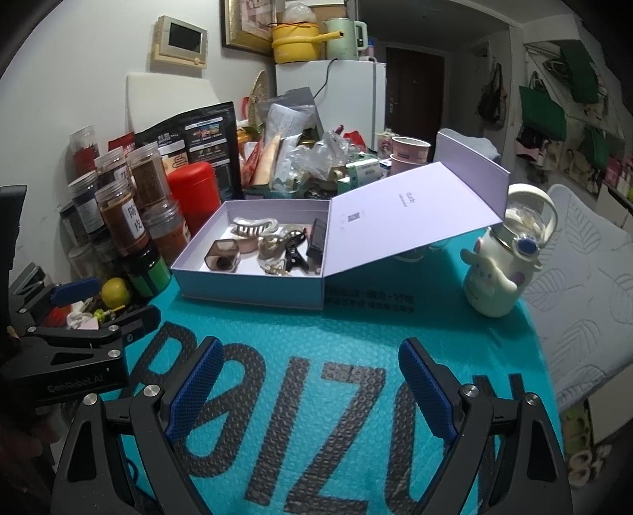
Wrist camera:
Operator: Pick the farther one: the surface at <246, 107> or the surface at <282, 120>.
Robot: surface at <246, 107>
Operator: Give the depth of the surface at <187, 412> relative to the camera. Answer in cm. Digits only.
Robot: 7.2
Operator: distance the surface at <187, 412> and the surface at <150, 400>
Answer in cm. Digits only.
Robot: 1.5
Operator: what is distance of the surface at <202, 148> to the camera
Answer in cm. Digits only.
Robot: 45.5
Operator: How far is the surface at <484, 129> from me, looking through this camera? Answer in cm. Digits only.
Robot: 169.4
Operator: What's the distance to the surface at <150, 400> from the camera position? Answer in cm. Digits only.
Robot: 6.4
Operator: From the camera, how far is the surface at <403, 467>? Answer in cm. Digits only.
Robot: 16.3
